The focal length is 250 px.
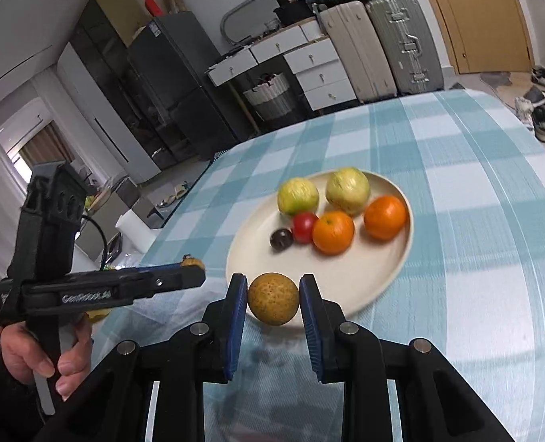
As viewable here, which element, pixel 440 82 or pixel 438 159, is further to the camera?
pixel 440 82

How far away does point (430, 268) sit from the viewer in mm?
174

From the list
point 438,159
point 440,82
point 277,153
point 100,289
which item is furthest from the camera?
point 440,82

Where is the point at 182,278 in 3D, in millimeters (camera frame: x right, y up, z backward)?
(-72, -46, -183)

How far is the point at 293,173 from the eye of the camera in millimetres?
395

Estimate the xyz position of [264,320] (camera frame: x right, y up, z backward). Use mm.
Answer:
(-4, -50, -117)

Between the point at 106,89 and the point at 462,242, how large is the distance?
318.9cm

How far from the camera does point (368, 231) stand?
0.213 metres

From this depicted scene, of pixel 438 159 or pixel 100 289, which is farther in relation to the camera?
pixel 438 159

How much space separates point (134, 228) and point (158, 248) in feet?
0.881

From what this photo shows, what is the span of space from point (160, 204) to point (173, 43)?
1.411 m

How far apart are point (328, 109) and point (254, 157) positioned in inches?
54.64

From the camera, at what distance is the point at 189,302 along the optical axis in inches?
11.39

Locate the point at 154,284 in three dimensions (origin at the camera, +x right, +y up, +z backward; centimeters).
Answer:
(-8.8, -4.7, -16.4)

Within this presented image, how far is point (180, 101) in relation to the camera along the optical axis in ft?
6.192

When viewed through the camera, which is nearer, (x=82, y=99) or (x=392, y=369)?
(x=392, y=369)

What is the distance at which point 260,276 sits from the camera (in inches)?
4.91

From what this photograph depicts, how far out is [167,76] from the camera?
67.42 inches

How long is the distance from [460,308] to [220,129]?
2140 millimetres

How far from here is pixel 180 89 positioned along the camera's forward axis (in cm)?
179.2

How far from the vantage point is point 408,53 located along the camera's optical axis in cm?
106.1

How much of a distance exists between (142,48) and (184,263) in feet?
7.543

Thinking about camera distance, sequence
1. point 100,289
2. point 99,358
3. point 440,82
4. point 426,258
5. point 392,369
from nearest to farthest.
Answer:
point 392,369 → point 100,289 → point 426,258 → point 99,358 → point 440,82
